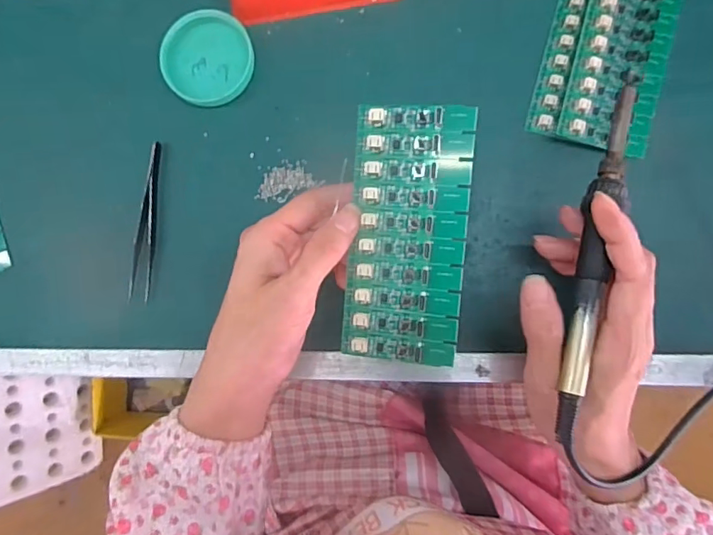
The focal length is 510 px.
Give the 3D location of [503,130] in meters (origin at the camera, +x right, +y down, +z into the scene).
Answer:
(0.101, -0.095, 0.356)

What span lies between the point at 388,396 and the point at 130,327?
241 mm

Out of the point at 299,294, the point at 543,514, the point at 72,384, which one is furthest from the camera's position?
the point at 72,384

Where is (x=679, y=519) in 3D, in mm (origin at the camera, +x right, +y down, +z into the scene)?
(183, 143, 297)

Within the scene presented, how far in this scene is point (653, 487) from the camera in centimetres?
30.5

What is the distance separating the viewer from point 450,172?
0.885ft

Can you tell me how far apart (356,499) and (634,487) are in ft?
0.653

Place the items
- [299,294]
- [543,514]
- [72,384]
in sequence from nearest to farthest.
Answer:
[299,294] → [543,514] → [72,384]

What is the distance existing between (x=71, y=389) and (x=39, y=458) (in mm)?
132

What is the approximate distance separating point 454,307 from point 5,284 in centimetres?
33.0

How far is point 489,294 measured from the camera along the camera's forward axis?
34.7 centimetres

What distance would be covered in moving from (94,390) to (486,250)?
898 millimetres

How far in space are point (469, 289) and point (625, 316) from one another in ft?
0.335

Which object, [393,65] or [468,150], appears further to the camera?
[393,65]

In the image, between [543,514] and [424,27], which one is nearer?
[424,27]

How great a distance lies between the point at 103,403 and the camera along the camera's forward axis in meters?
0.978

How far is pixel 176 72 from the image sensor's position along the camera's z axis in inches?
14.27

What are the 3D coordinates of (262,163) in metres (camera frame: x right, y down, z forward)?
(-0.069, -0.075, 0.363)

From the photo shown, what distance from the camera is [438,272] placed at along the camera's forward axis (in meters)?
0.273

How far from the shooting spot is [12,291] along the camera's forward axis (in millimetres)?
366

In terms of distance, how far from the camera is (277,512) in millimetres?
429

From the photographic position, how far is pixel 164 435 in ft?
0.922
